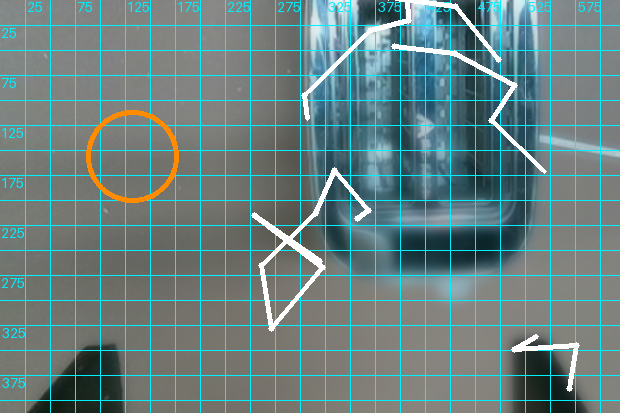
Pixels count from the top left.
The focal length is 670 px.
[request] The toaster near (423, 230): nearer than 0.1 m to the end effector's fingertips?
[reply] no
